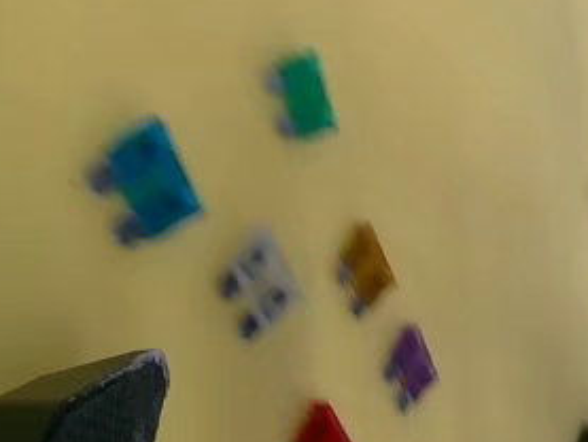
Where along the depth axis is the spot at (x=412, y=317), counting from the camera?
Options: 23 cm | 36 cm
23 cm
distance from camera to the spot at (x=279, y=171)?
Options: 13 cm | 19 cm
19 cm
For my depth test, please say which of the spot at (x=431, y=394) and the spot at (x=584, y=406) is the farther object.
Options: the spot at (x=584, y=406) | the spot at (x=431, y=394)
the spot at (x=584, y=406)
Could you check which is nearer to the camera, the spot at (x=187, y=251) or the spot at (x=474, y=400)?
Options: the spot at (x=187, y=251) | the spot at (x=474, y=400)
the spot at (x=187, y=251)
